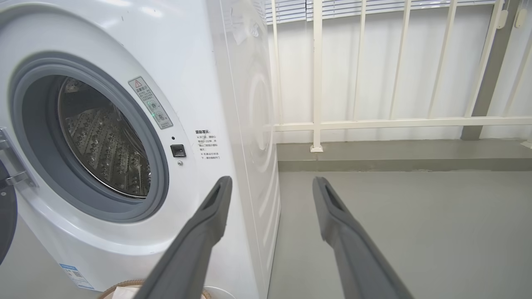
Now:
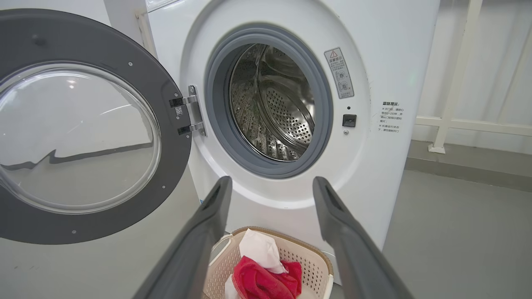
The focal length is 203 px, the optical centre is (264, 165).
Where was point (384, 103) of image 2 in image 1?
[196, 131]
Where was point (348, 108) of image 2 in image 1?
[172, 138]
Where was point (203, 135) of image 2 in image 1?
[33, 186]
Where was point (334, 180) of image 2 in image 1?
[190, 211]
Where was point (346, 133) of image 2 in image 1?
[180, 163]
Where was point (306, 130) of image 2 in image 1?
hidden
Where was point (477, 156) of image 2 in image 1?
[347, 149]
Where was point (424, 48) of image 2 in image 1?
[210, 76]
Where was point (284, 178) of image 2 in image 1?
[142, 219]
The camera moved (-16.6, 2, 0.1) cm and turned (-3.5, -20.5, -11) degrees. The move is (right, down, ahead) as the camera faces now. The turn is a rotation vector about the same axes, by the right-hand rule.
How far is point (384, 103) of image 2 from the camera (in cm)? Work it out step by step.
Match in image 1: (196, 131)
Lens distortion: small
With the camera's turn undone = (196, 131) rotated by (3.5, 20.5, 11) degrees = (279, 115)
Parallax in x = 279 - 384 = -105 px
Pixels from centre = 279 - 264 = 15 px
Depth = (focal length * move right - pixels from centre * move ahead) / parallax = (203 * (-16.6) - 15 * 0.1) / (-105) = (-3369.8 - 1.5) / (-105) = -3371.3 / (-105) = 32.1 cm
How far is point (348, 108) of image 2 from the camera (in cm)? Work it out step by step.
Match in image 1: (172, 138)
Lens distortion: small
With the camera's turn undone = (172, 138) rotated by (3.5, 20.5, 11) degrees = (257, 119)
Parallax in x = 257 - 348 = -91 px
Pixels from centre = 257 - 264 = -7 px
Depth = (focal length * move right - pixels from centre * move ahead) / parallax = (203 * (-16.6) - (-7) * 0.1) / (-91) = (-3369.8 - (-0.7)) / (-91) = -3369.1 / (-91) = 37.0 cm
